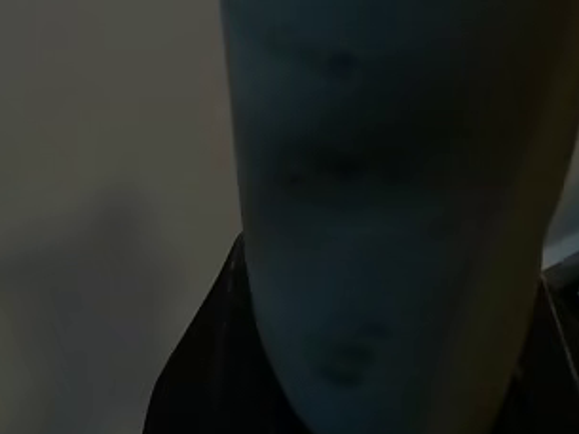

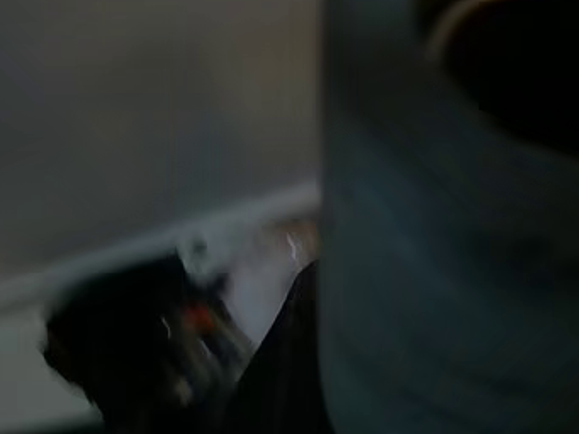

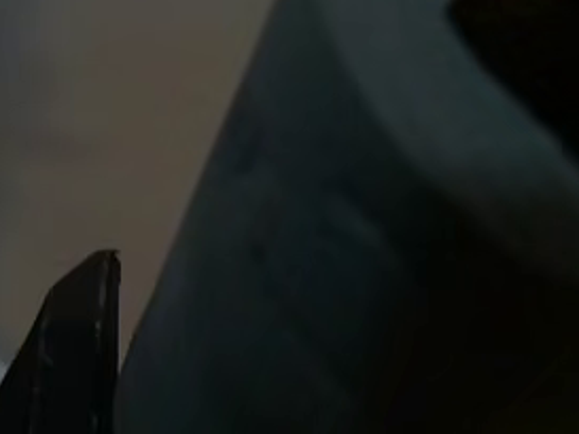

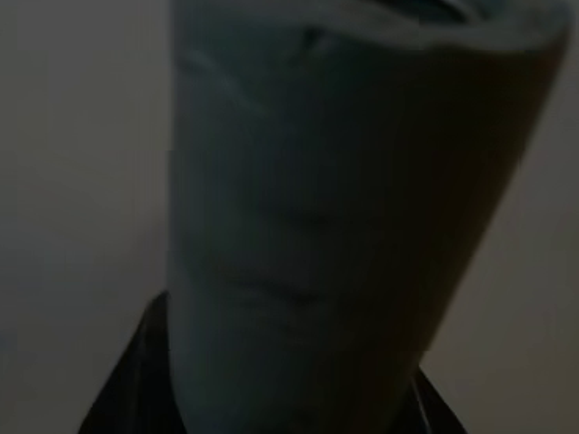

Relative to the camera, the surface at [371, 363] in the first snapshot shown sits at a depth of 6.2 centimeters.
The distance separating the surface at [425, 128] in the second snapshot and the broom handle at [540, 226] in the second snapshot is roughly 1.0 centimeters.
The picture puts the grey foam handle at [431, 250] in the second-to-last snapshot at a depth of 4.1 centimeters.
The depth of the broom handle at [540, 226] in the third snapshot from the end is 4.2 centimeters.
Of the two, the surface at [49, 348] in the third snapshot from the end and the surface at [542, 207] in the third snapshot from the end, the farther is the surface at [49, 348] in the third snapshot from the end.
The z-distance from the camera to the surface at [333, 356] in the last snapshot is 5.8 centimeters.
